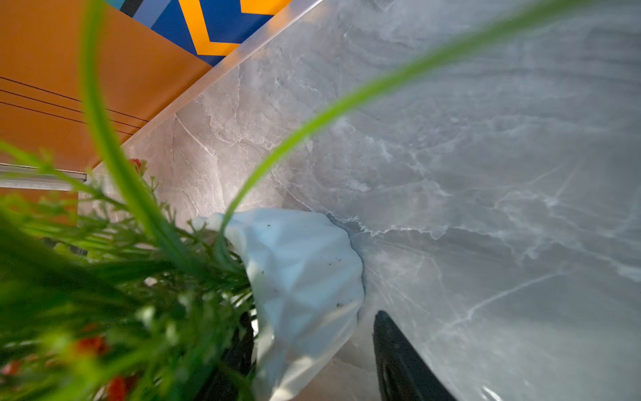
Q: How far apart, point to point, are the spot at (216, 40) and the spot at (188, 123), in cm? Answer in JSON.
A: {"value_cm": 10}
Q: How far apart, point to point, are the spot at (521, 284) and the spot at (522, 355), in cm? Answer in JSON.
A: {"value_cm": 3}
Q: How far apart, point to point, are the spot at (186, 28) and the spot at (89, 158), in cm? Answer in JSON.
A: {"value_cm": 48}
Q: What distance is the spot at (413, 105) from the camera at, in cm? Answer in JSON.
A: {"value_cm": 14}
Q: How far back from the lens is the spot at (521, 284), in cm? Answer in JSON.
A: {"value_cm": 10}
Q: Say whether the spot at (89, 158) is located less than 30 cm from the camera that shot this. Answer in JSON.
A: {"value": false}
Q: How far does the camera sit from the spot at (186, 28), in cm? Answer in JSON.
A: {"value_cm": 25}
